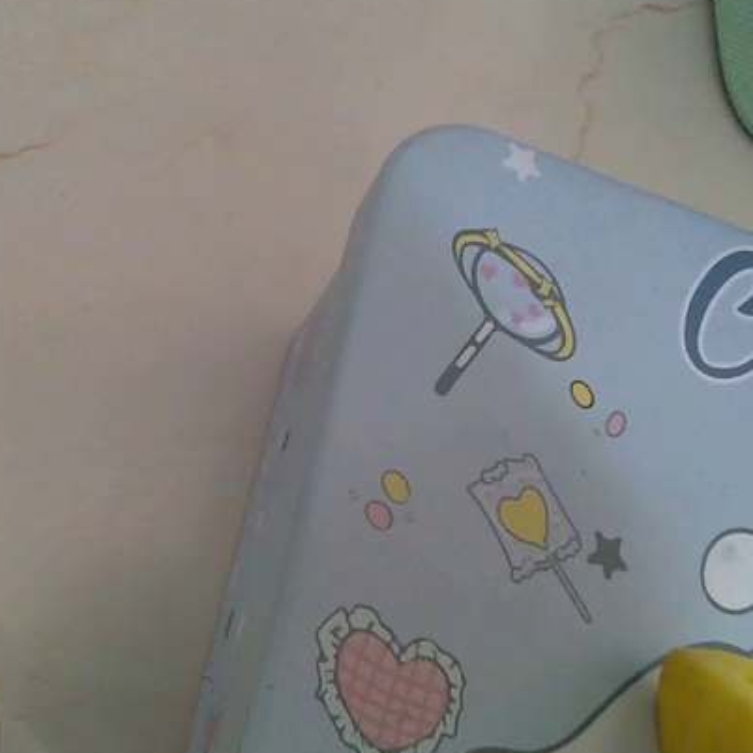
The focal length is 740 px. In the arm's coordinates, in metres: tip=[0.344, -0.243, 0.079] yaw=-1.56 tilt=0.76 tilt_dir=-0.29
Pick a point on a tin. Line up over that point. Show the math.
Tin: pixel (547, 589)
Where the gripper would land: (316, 694)
Error right in the image ≈ 0.026 m
Error up in the image ≈ 0.013 m
Image right, in the arm's axes = (cos(yaw), sin(yaw)) = (cos(-1.56), sin(-1.56)) = (0.011, -1.000)
Image up, in the arm's axes = (-sin(yaw), cos(yaw)) = (1.000, 0.011)
Move = error right × image right + error up × image up = 0.026 × (0.011, -1.000) + 0.013 × (1.000, 0.011) = (0.013, -0.026) m
Target = tip + move = (0.344, -0.243) + (0.013, -0.026) = (0.357, -0.269) m
Distance to move = √(0.013² + (-0.026)²) = 0.029 m
Lined up before moving (within 0.02 m)? 0.029 ≥ 0.02, so no
